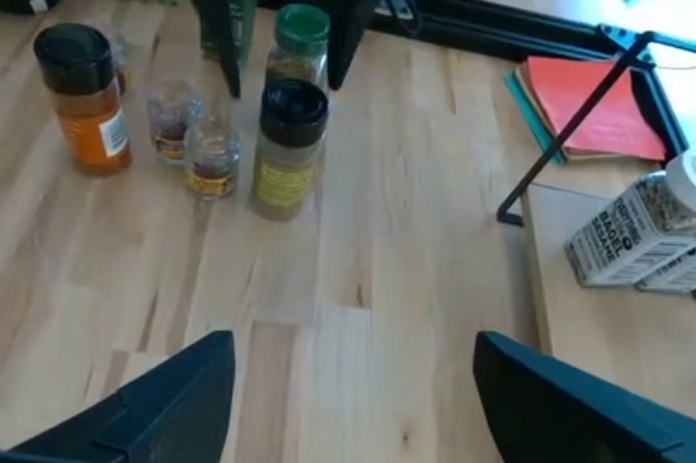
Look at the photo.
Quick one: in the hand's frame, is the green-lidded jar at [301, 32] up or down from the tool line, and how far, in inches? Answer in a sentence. In the tool frame, the vertical correction needed to align with the green-lidded jar at [301, 32] is 3.6 inches up.
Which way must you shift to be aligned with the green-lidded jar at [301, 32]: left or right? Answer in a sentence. With the gripper as reference, the green-lidded jar at [301, 32] sits to the left.
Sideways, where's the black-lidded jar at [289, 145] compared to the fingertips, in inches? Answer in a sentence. The arm's lateral step to align the jaws with the black-lidded jar at [289, 145] is 1.0 inches to the left.
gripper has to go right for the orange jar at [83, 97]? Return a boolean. False
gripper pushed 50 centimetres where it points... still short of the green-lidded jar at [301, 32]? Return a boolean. False
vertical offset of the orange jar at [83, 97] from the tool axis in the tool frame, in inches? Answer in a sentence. The up/down move of the end effector in its own frame that lines it up with the orange jar at [83, 97] is 2.0 inches up.
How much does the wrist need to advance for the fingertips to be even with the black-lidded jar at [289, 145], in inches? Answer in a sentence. The approach-axis offset between the TCP and the black-lidded jar at [289, 145] is 9.0 inches.
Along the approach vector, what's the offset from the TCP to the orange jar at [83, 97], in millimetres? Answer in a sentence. In the pointing direction, the distance still to close between the jaws and the orange jar at [83, 97] is 234 millimetres.
